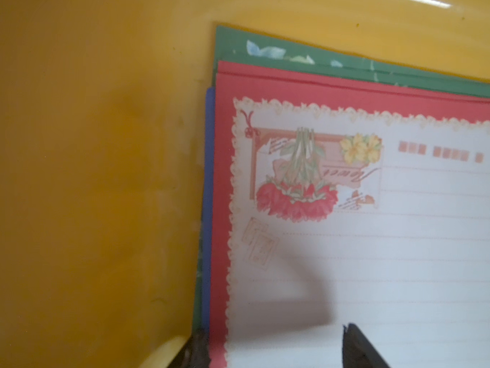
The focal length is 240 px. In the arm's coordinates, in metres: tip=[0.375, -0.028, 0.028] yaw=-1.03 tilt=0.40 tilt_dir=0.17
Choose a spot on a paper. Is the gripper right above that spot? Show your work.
Paper: pixel (435, 231)
Spot straight below the gripper: (275, 329)
Gap right in the picture ≈ 0.067 m
Gap up in the picture ≈ 0.036 m
Picture right, in the arm's axes = (cos(yaw), sin(yaw)) = (cos(-1.03), sin(-1.03)) = (0.515, -0.857)
Picture up, in the arm's axes = (-sin(yaw), cos(yaw)) = (0.857, 0.515)
Move = gap right · picture right + gap up · picture up = 0.067 · (0.515, -0.857) + 0.036 · (0.857, 0.515) = (0.065, -0.039) m
Target = tip + move = (0.375, -0.028) + (0.065, -0.039) = (0.440, -0.067) m
Length of the move = √(0.065² + (-0.039)²) = 0.076 m
Lined up (within 0.02 m)? 0.076 ≥ 0.02, so no
